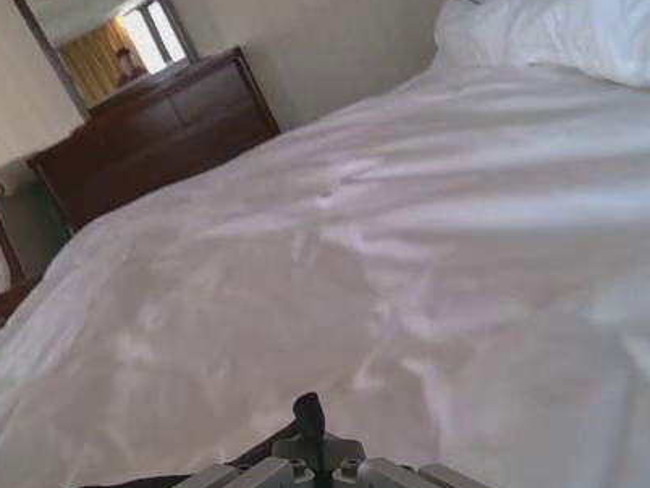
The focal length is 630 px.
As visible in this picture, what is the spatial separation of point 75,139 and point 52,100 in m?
0.539

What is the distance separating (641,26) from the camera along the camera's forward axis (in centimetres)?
71.5

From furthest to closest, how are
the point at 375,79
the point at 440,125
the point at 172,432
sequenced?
the point at 375,79, the point at 440,125, the point at 172,432

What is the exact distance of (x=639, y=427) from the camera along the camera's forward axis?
0.966 ft

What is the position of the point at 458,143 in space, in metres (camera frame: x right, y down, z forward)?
(0.158, -0.119, 0.782)

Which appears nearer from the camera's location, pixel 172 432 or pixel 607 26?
pixel 172 432

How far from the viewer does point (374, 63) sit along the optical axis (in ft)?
11.439

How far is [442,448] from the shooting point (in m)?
0.347

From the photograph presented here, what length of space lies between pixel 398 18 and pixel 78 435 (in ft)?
10.609

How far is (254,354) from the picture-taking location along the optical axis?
55.6 centimetres

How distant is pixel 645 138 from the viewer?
58.3 cm

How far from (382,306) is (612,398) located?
0.244 m

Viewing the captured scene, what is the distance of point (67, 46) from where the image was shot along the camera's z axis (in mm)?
3275

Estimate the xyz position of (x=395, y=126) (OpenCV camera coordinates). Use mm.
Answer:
(110, -184, 1039)

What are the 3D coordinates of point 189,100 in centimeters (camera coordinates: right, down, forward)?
(-63.4, -66.6, 300.4)

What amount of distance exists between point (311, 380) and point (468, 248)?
18.0 centimetres

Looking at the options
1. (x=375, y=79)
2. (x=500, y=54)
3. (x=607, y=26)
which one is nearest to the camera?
(x=607, y=26)

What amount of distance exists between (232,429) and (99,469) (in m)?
0.123

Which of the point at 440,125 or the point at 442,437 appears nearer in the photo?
the point at 442,437

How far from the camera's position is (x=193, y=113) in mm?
3021

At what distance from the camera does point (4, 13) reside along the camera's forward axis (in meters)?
3.244

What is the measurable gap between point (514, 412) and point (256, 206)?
722 millimetres

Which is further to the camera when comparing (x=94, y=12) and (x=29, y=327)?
(x=94, y=12)
